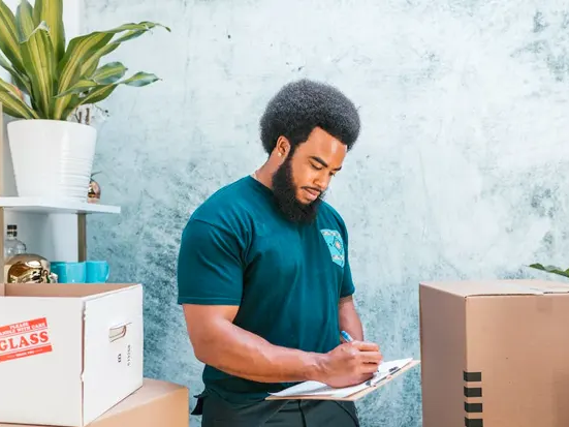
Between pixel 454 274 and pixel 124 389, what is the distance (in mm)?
1293

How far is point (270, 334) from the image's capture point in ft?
4.50

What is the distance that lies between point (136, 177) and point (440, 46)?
118 cm

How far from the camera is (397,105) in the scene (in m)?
2.11

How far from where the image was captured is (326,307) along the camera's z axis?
4.81 ft

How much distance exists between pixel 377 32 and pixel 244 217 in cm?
109

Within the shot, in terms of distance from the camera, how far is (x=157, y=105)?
2.16 metres

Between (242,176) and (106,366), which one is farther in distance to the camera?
(242,176)

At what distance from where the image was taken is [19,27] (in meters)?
1.58

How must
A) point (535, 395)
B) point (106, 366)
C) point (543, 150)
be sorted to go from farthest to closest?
1. point (543, 150)
2. point (535, 395)
3. point (106, 366)

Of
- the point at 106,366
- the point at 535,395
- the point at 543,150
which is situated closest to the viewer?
the point at 106,366

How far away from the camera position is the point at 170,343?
2145mm

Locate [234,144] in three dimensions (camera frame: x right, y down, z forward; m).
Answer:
(-0.18, -0.25, 2.14)

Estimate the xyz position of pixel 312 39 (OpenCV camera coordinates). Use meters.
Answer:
(0.10, -0.62, 2.12)

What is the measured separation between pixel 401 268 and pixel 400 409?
499 mm

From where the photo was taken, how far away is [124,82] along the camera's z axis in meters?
1.65

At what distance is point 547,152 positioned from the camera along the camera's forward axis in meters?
2.09

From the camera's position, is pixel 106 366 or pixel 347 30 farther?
pixel 347 30

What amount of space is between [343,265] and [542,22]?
122cm

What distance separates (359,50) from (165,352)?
1284mm

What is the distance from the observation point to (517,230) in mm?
2091

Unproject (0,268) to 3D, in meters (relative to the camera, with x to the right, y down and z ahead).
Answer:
(-0.72, 0.14, 1.51)
